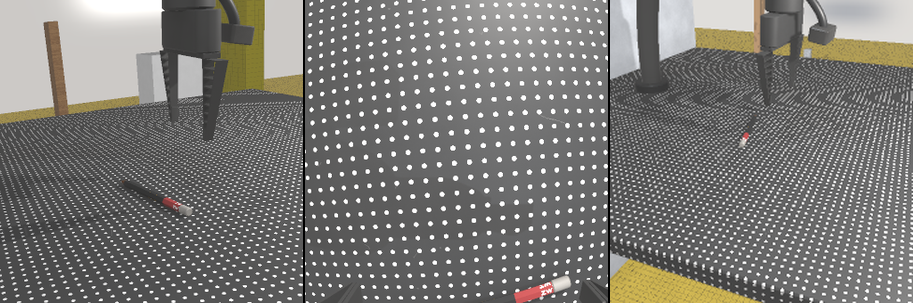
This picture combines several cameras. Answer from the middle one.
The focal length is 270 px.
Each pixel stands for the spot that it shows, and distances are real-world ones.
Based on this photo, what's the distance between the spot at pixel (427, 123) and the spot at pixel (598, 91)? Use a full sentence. A string stretched from the spot at pixel (427, 123) to the spot at pixel (598, 91) would measure 129 mm.
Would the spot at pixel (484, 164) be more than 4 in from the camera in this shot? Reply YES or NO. YES
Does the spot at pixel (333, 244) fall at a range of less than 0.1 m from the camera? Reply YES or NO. NO
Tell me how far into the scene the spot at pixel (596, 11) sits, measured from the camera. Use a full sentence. Along the camera's viewing axis, the spot at pixel (596, 11) is 178 mm out.
